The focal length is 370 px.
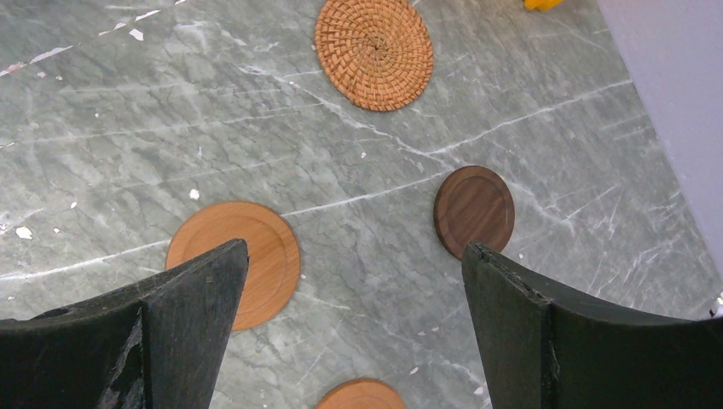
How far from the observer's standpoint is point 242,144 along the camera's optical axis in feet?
0.88

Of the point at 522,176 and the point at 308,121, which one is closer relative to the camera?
the point at 308,121

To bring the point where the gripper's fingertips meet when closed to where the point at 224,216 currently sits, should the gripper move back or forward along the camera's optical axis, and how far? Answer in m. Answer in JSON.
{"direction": "forward", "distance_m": 0.106}

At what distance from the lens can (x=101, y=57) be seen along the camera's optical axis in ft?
0.77

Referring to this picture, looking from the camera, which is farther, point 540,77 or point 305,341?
point 540,77

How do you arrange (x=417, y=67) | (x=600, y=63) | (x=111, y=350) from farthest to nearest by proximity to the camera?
(x=600, y=63) > (x=417, y=67) > (x=111, y=350)

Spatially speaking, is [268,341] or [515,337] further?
[268,341]

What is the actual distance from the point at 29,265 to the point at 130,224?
56 mm

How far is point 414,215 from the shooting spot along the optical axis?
1.052 feet

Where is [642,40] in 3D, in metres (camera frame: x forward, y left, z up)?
(0.422, -0.316, 0.187)

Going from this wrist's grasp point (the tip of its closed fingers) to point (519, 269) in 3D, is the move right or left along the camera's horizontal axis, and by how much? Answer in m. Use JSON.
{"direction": "right", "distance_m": 0.049}

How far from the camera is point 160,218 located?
9.66 inches

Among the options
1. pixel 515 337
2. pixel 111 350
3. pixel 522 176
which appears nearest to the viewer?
pixel 111 350

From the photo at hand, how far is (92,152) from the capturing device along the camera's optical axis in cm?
23.2

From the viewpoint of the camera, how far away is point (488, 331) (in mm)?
116

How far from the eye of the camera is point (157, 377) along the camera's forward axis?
87mm

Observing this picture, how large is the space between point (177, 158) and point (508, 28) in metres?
0.33

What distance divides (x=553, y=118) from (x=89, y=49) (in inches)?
16.04

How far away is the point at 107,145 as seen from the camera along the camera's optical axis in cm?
23.5

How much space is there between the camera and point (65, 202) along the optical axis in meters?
0.23

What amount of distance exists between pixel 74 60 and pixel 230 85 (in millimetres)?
93

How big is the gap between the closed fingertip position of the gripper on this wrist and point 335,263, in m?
0.15

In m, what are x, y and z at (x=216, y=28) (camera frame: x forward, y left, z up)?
(0.264, 0.109, 0.125)

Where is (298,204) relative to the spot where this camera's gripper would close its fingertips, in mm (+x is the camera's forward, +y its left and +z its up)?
(133, 47, 17)

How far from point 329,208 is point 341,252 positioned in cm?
3.6

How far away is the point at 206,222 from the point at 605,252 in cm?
41.6

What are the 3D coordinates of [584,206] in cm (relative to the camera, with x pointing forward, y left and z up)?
(40.5, -23.8, -0.4)
